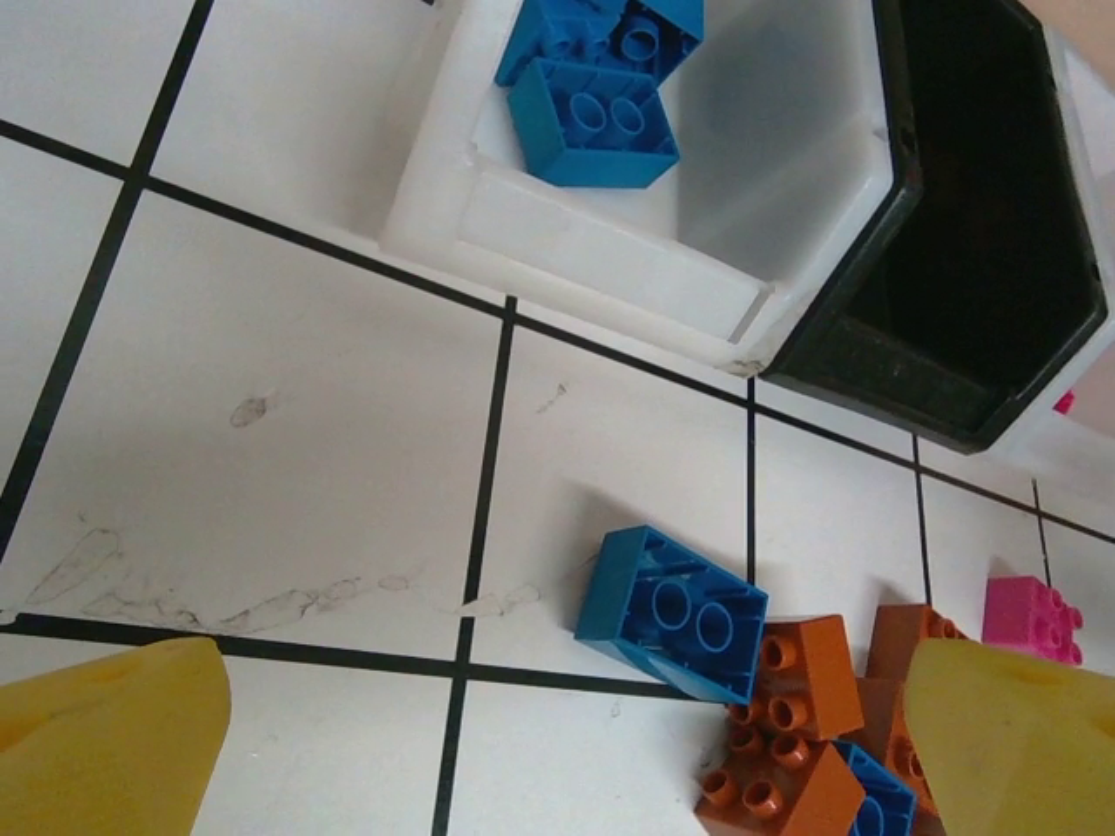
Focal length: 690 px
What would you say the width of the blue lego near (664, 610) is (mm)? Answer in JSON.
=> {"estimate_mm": 34}
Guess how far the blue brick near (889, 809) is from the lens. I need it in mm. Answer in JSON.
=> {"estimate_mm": 207}
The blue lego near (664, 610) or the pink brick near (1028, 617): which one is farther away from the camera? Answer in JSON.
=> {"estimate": "pink brick"}
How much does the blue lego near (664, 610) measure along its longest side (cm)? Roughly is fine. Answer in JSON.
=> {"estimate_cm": 5}
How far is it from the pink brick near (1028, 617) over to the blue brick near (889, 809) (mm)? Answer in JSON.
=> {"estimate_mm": 124}
